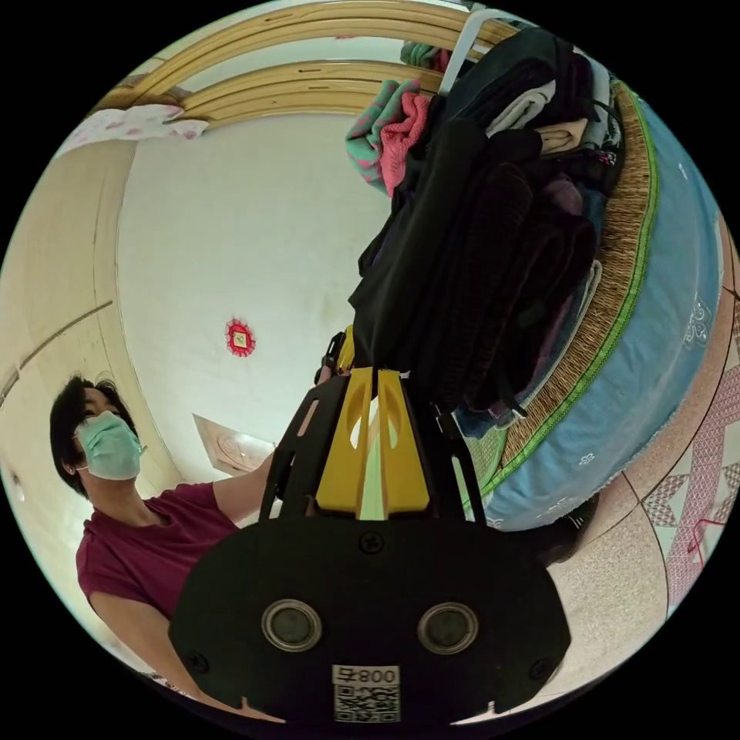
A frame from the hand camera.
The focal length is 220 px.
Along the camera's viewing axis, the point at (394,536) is 4.7 cm out.
